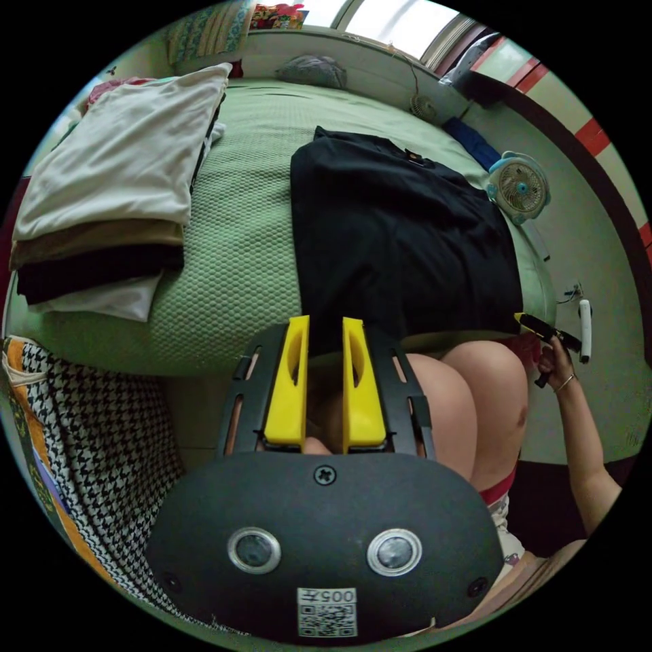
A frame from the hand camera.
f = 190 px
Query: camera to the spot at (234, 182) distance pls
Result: 265 millimeters
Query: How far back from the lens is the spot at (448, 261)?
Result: 361 millimeters
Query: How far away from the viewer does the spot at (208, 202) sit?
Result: 251 millimeters
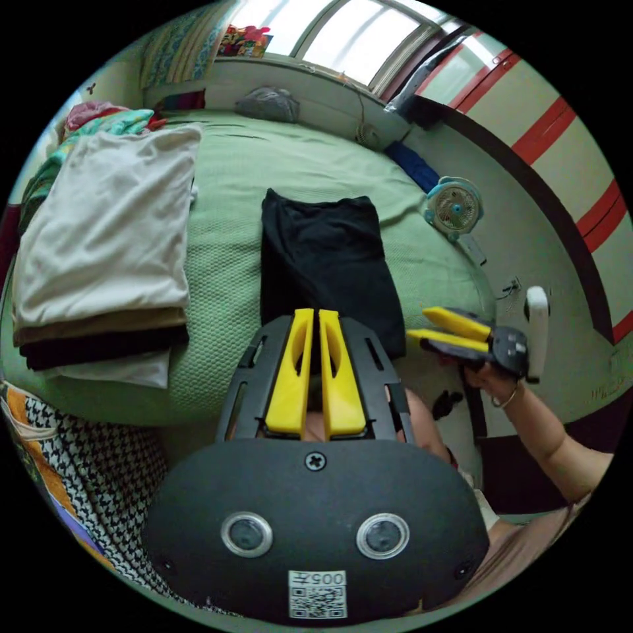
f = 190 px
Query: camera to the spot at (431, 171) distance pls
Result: 1293 millimeters
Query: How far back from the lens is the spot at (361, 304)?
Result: 471 millimeters
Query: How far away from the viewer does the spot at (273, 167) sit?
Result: 564 millimeters
